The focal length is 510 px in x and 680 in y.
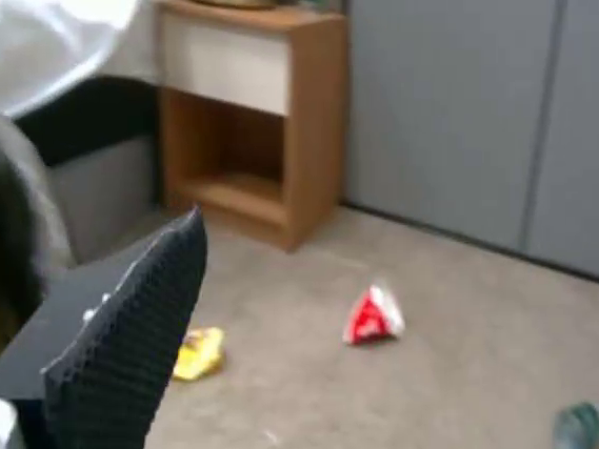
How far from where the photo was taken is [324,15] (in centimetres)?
135.5

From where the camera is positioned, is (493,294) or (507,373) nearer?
(507,373)

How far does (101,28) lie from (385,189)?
2.555 ft

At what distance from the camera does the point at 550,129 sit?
121.1 cm

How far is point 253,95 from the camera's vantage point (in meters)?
1.247

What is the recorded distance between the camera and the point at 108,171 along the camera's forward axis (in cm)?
128.1

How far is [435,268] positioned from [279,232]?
0.402 metres

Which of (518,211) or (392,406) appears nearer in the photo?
(392,406)

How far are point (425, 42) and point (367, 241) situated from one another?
0.430m

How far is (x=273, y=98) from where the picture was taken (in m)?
1.222

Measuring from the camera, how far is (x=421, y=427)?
33.67 inches

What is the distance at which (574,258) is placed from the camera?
124.4cm

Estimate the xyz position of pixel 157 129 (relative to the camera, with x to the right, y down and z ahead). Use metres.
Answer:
(-0.367, -0.189, 1.427)

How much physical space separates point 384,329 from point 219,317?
0.343 metres

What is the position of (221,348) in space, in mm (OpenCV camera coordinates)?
(-144, 179, 1018)

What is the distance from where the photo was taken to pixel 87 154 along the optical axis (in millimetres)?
1218

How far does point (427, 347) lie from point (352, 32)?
728 millimetres

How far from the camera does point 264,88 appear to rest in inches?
48.27

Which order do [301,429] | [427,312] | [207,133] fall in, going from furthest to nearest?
[207,133] → [427,312] → [301,429]

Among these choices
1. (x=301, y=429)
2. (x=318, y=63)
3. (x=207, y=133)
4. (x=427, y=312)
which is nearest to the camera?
(x=301, y=429)

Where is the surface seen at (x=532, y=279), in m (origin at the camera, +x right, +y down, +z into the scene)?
(0.600, 0.106, 1.239)

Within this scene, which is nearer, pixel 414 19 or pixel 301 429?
pixel 301 429

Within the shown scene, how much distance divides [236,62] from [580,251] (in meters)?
0.942
